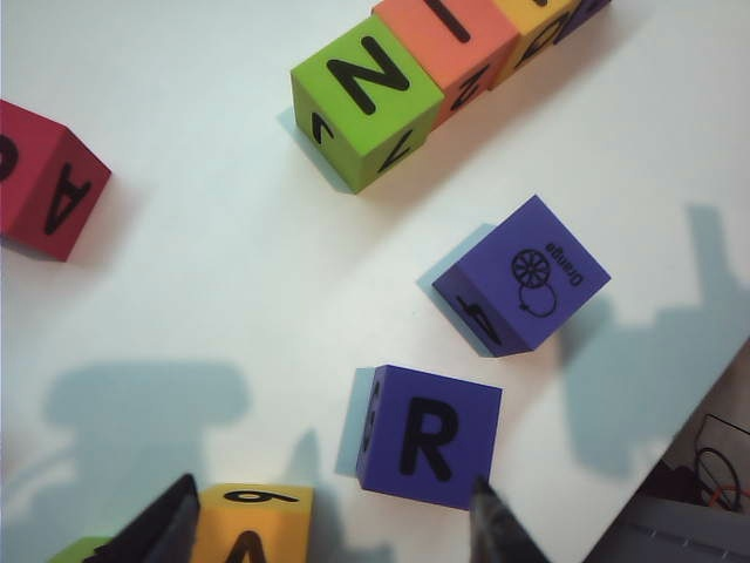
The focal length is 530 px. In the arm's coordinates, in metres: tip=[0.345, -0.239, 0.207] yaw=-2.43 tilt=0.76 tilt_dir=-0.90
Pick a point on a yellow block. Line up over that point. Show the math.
Yellow block: at (252, 529)
Where the gripper would land: (346, 447)
Offset right in the picture ≈ -0.033 m
Offset up in the picture ≈ -0.027 m
Picture right, in the arm's axes = (cos(yaw), sin(yaw)) = (cos(-2.43), sin(-2.43)) = (-0.757, -0.653)
Picture up, in the arm's axes = (-sin(yaw), cos(yaw)) = (0.653, -0.757)
Move = offset right × picture right + offset up × picture up = -0.033 × (-0.757, -0.653) + (-0.027) × (0.653, -0.757) = (0.007, 0.042) m
New position = tip + move = (0.345, -0.239) + (0.007, 0.042) = (0.352, -0.197) m
Distance to move = √(0.007² + 0.042²) = 0.043 m
Already lined up (within 0.02 m)? 0.043 ≥ 0.02, so no
